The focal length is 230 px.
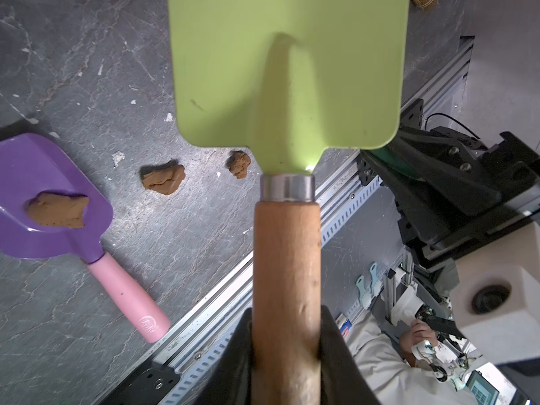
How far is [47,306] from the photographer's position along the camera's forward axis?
216 mm

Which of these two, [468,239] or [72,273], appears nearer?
[468,239]

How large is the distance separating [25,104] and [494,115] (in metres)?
0.818

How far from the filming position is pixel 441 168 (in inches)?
5.03

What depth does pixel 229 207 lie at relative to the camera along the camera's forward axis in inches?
10.93

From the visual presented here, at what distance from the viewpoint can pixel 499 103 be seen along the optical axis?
0.496 meters

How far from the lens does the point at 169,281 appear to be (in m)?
0.274

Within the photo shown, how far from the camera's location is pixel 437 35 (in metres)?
0.381

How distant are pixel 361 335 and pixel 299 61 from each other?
104.0 cm

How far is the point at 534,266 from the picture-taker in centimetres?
9.5

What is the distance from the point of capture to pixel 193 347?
13.37 inches

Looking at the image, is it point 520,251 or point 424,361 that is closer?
point 520,251

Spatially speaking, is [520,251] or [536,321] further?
[520,251]

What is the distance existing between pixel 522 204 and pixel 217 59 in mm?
167

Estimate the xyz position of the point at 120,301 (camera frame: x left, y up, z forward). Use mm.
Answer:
(132, -83, 216)

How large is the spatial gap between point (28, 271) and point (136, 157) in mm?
117

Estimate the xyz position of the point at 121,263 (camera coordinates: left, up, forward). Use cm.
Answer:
(14.4, -5.5, 23.5)

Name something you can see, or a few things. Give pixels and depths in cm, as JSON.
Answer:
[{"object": "green hand trowel", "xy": [289, 70], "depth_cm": 6.0}]
